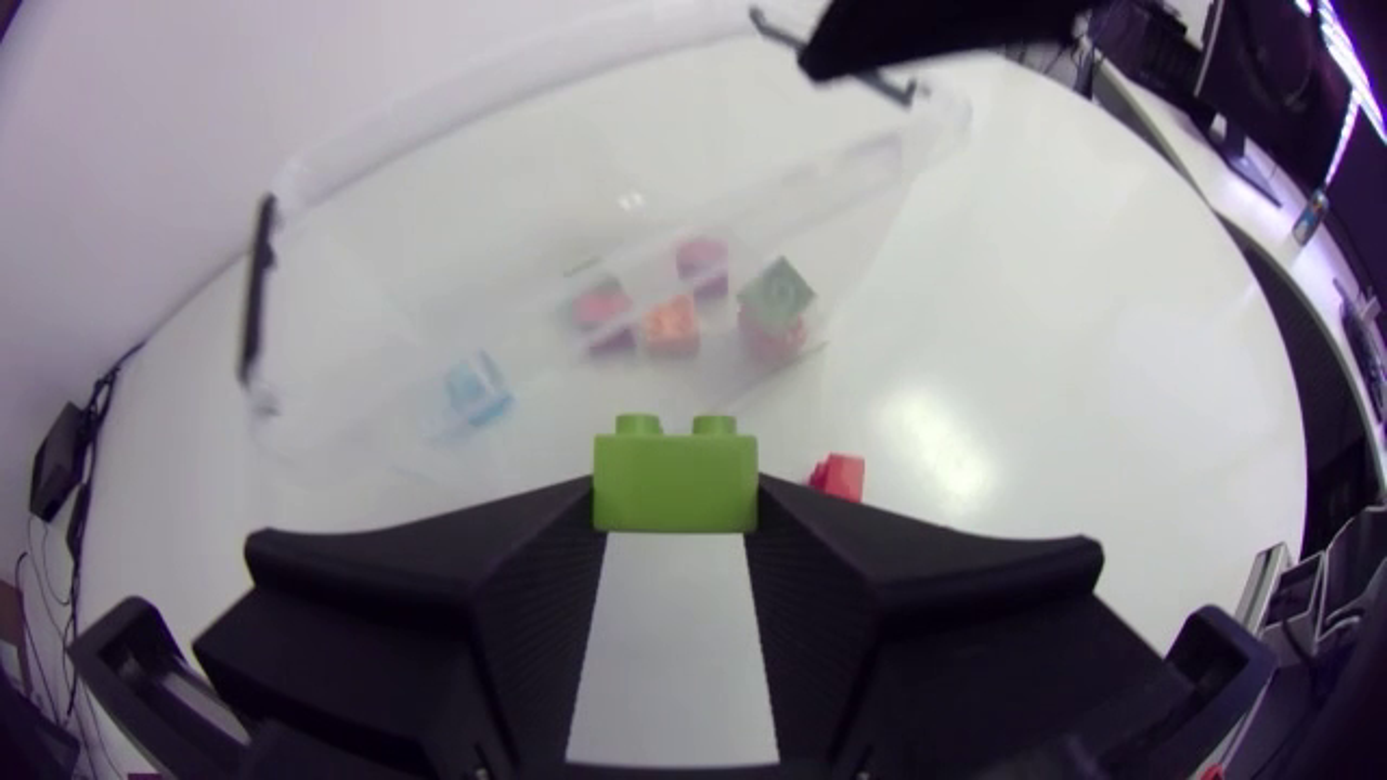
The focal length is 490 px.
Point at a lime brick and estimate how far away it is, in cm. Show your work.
Position in the image: (677, 471)
Edge pixels: (592, 473), (757, 473)
Apparent span = 757 - 592 = 165 px
Physical span ≈ 3.4 cm
Distance = focal length * physical span / apparent span = 490 * 3.4 / 165 = 10.1 cm
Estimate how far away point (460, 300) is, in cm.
31.5
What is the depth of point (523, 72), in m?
0.220
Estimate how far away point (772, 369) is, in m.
0.285
